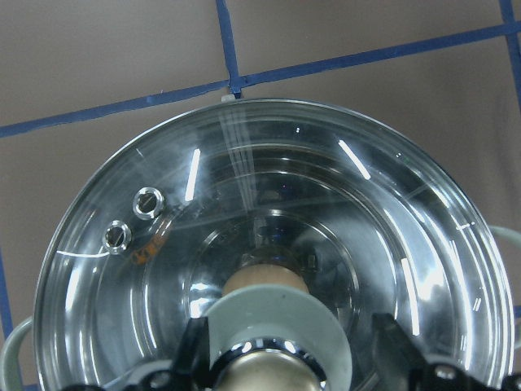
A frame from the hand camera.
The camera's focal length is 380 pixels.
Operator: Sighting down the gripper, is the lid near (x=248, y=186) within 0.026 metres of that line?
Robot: no
